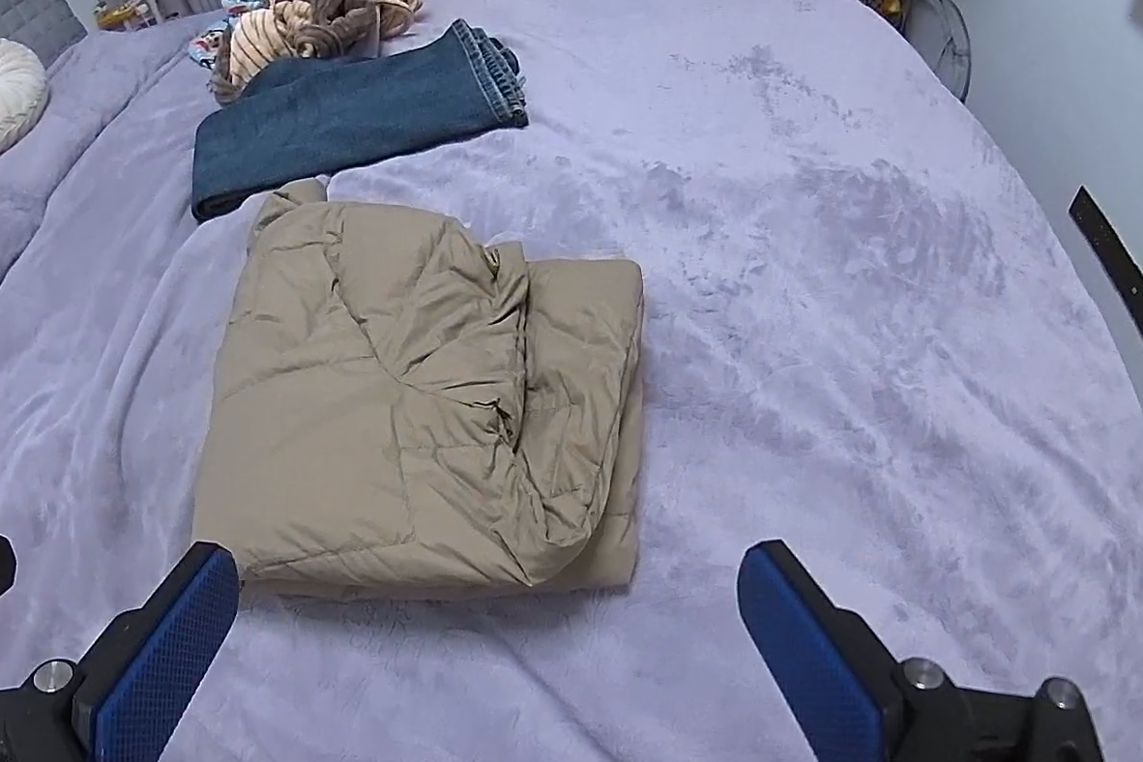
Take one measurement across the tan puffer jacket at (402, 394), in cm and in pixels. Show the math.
Physical span ~ 29.7 cm
Edges: (214, 380), (641, 412)
Span in pixels = sqrt((641 - 214)**2 + (412 - 380)**2) = 428 px
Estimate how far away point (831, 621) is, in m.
0.079
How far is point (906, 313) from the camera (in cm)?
44.6
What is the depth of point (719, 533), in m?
0.371
